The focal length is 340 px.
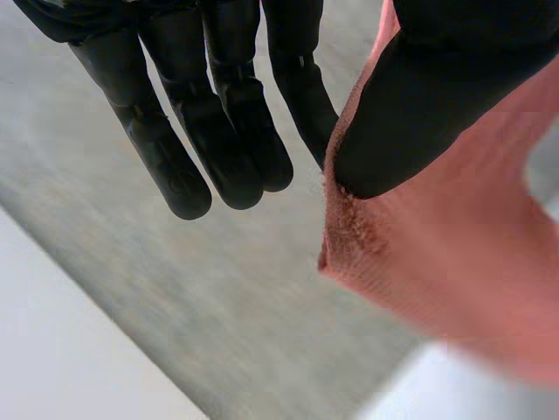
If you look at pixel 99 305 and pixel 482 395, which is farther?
pixel 99 305

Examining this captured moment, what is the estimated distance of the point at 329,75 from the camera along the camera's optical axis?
589 mm

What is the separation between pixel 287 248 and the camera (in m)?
0.573

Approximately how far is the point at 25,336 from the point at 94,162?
285 millimetres

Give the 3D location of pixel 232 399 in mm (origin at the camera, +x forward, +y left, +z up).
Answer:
(561, 78, -307)

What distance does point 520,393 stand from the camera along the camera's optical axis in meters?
0.363

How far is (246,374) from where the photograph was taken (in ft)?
1.846

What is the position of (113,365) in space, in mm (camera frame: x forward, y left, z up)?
(521, 256, -233)

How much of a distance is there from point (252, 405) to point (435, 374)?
29.1 centimetres

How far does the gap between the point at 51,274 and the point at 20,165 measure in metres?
0.194

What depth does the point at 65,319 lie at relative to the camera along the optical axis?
20.88 inches

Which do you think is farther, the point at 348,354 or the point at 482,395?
the point at 348,354

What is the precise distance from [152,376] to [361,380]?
0.336 m

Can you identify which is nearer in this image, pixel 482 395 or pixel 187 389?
pixel 482 395

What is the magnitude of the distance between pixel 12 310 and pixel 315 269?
0.467 m

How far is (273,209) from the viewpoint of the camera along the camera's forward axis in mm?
576

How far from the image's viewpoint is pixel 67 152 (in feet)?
1.895

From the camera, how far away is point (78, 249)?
571 mm

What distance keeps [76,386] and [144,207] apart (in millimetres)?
281

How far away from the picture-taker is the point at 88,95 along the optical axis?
582 millimetres

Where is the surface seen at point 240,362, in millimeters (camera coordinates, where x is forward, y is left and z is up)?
(564, 66, -247)
